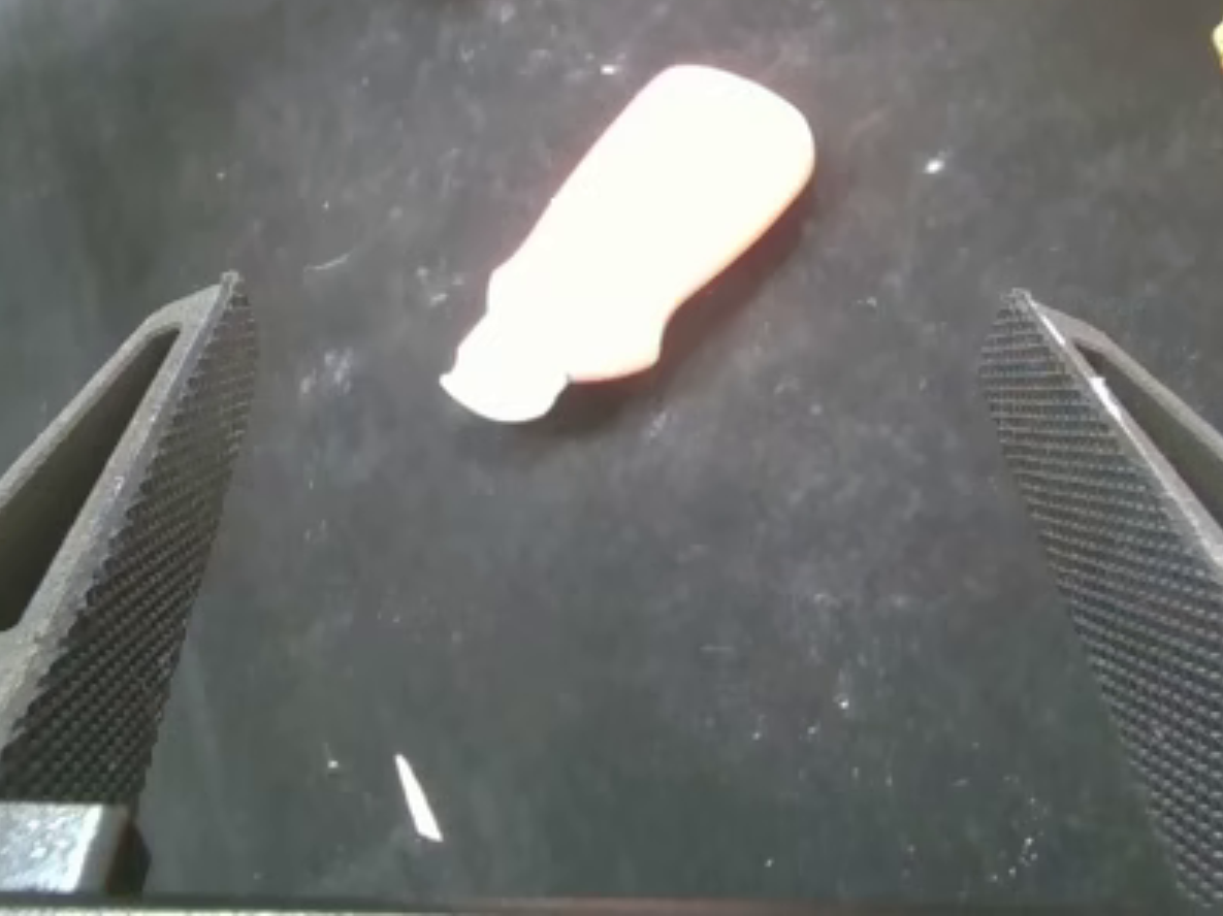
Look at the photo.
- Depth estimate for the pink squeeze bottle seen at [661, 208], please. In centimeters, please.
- 27.2 cm.
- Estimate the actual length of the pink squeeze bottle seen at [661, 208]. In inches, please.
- 4.7 in.
